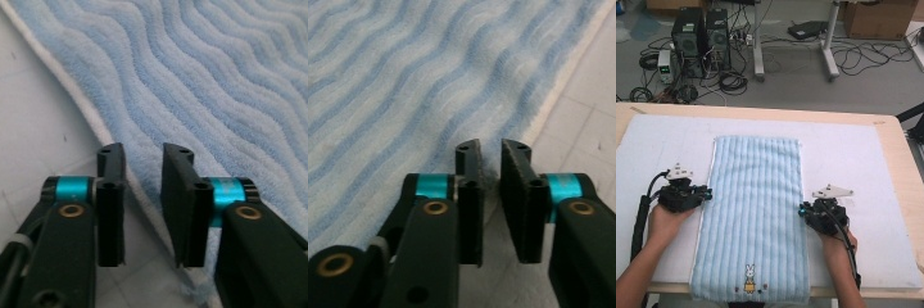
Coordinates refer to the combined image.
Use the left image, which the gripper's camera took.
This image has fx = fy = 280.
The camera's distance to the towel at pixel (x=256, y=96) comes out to 15.6cm.
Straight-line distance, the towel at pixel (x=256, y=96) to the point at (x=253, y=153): 4.8cm.
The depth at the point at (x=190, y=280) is 9.3cm.
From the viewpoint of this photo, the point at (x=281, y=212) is 10.9cm away.
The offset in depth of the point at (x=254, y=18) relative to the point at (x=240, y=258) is 13.6cm.
